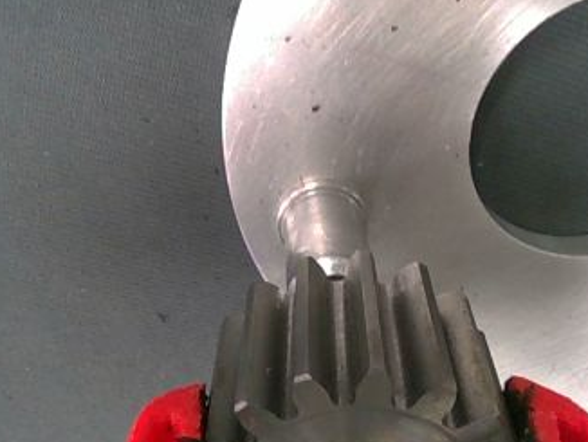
the point at column 136, row 53 camera range: 12.3 cm.
the point at column 202, row 426 camera range: 8.6 cm.
the point at column 269, row 152 camera range: 12.5 cm.
